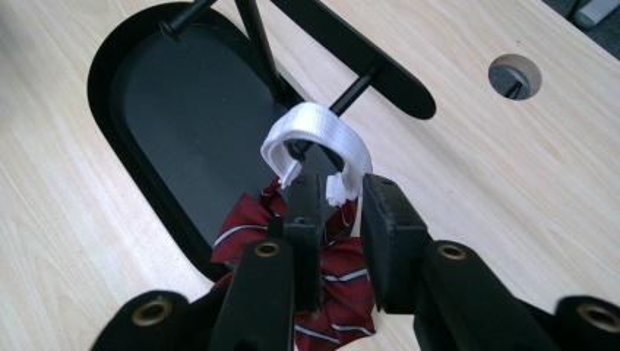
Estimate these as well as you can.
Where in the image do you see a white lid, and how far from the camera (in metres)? white lid not found
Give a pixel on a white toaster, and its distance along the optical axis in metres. not in frame
Are the camera and the point at column 462, row 285 less than 0.1 metres apart? (Y/N) Y
Pick the nearer of the peg at column 350, row 92 and the point at column 272, row 278. point at column 272, row 278
In this photo, does the point at column 165, row 34 lie less than 0.18 metres from the point the shot was taken from? (Y/N) Y
